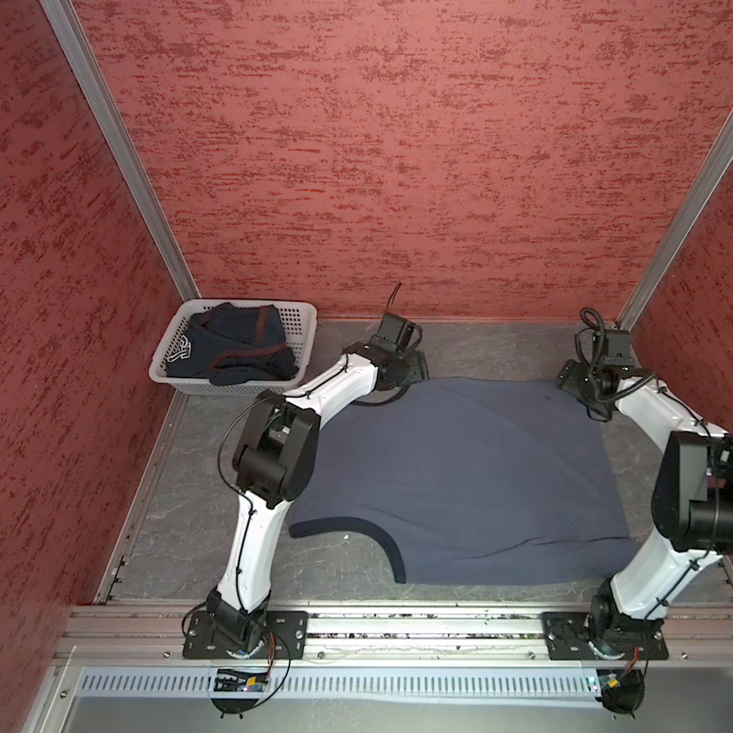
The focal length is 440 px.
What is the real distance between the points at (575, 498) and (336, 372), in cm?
59.9
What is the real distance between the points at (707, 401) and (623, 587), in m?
0.533
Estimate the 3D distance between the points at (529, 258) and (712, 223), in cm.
38.3
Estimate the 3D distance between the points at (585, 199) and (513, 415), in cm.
51.4
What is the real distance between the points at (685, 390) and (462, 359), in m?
0.521
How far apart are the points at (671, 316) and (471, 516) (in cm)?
70.3
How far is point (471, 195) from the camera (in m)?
0.976
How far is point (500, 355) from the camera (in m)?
1.174
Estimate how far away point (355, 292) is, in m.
1.191
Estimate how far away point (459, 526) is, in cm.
88.0
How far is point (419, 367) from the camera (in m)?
0.920
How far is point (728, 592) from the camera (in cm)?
82.4
